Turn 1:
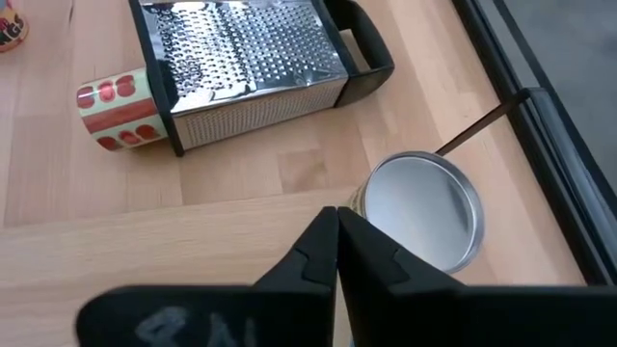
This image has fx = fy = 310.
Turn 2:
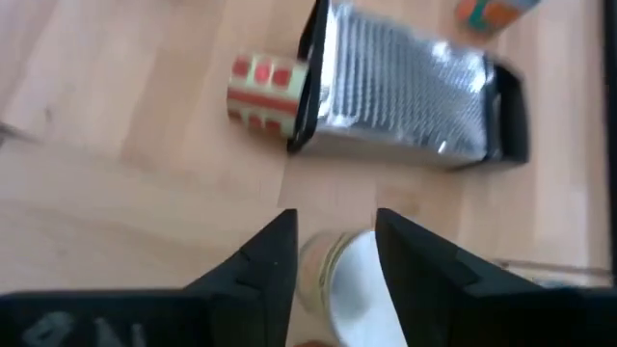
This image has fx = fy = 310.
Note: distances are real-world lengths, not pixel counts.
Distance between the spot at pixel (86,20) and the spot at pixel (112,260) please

They're about 22.4 centimeters apart.

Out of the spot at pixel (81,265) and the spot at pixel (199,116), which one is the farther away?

The spot at pixel (199,116), I'd say.

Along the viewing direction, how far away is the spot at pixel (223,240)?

Roughly 23.1 centimeters from the viewpoint.

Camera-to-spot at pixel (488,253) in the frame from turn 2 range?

Its depth is about 32.5 centimeters.

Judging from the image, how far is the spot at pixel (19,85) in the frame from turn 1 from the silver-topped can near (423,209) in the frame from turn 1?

I get 38.4 centimeters.

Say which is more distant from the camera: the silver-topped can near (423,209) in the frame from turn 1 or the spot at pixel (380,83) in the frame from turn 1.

The spot at pixel (380,83) in the frame from turn 1.

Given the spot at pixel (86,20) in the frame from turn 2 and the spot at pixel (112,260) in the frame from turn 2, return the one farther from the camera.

the spot at pixel (86,20) in the frame from turn 2

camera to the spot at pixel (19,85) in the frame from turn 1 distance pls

30.3 centimeters.

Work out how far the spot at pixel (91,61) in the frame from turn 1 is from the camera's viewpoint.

That's 32.4 centimeters.

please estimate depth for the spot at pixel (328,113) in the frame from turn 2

23.7 centimeters.

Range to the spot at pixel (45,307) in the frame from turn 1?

Estimated at 20.6 centimeters.

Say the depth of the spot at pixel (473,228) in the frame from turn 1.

Close to 16.9 centimeters.

